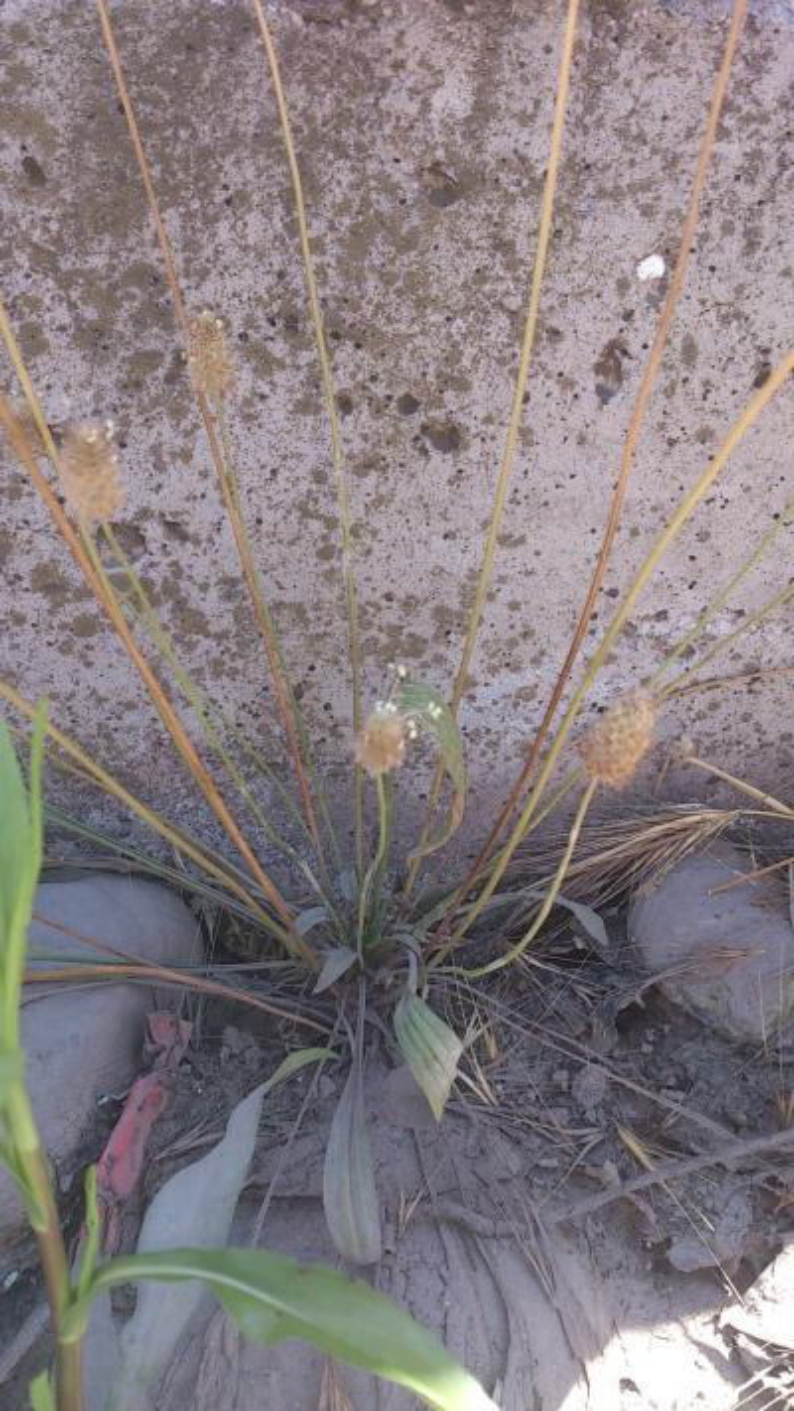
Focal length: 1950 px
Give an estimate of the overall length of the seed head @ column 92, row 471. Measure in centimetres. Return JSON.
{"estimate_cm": 2}
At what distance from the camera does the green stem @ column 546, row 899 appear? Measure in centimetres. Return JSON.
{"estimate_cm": 42}
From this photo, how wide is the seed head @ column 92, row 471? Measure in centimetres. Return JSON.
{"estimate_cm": 1}
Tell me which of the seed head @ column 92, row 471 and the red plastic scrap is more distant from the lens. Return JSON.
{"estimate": "red plastic scrap"}
